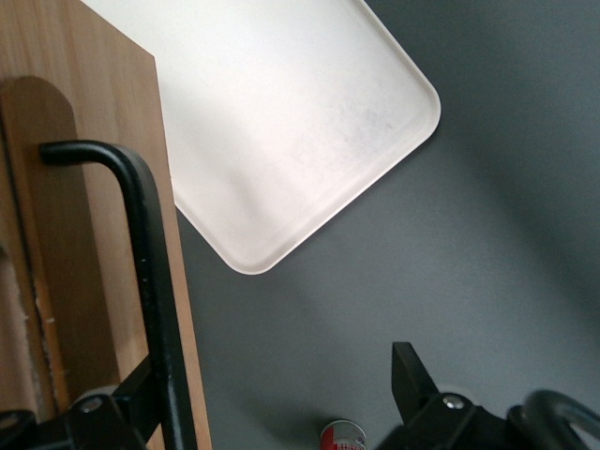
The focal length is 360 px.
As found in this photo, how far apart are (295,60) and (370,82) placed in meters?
0.077

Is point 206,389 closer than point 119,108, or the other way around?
point 119,108

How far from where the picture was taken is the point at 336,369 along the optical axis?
1.323ft

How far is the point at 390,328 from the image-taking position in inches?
15.41

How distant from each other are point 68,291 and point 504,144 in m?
0.376

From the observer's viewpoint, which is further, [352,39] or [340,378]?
[340,378]

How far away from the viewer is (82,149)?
121mm

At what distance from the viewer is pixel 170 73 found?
36.6 cm

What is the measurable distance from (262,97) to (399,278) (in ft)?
0.770

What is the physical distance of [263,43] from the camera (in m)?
0.356

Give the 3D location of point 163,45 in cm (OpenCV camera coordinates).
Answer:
(-14.2, -18.2, 36.2)

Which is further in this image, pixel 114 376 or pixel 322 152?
pixel 322 152

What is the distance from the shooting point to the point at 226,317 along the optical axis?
0.403 metres

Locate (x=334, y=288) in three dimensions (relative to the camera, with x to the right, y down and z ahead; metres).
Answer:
(0.032, 0.068, 0.389)

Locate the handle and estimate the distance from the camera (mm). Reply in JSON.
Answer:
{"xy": [151, 282], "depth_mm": 115}

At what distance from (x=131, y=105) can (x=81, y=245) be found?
0.091 m

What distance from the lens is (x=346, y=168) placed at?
369mm

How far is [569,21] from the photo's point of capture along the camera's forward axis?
334mm
